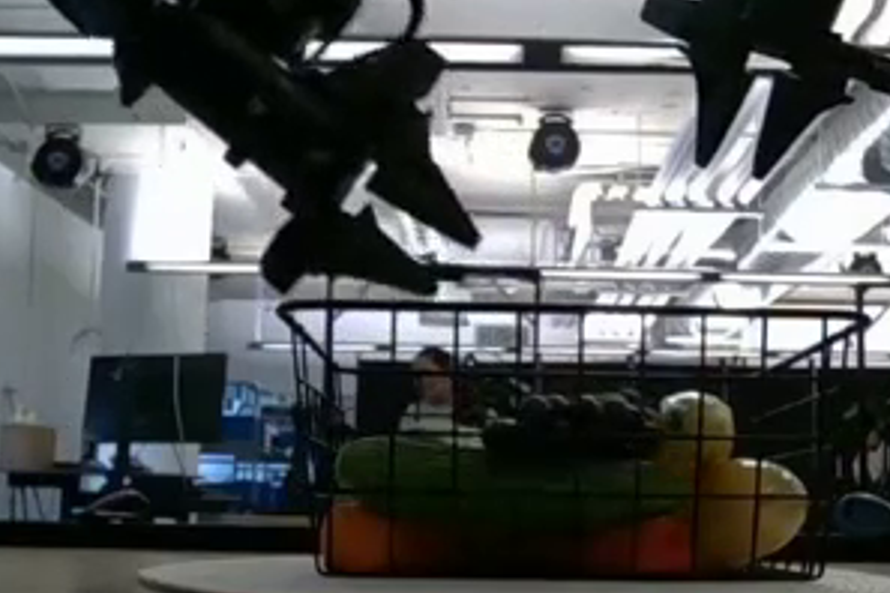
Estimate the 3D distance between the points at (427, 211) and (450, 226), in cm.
1.8
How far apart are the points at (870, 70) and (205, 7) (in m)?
0.415
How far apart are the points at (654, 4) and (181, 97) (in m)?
0.288
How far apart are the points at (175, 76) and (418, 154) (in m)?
0.141
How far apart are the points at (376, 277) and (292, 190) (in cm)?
7.4
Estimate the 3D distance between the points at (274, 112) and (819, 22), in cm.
33.6
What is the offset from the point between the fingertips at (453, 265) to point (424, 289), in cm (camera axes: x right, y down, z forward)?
-1.9, 1.3, 1.4
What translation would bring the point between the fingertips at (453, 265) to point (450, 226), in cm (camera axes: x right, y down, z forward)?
0.0, -1.7, -3.3
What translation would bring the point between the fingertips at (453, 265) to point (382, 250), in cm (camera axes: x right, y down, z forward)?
-4.6, -1.2, 1.6
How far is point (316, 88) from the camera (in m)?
0.577
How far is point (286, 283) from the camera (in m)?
0.629
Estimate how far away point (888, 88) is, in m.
0.644
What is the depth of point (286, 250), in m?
0.610
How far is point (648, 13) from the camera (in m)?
0.605
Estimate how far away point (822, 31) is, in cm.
60.7
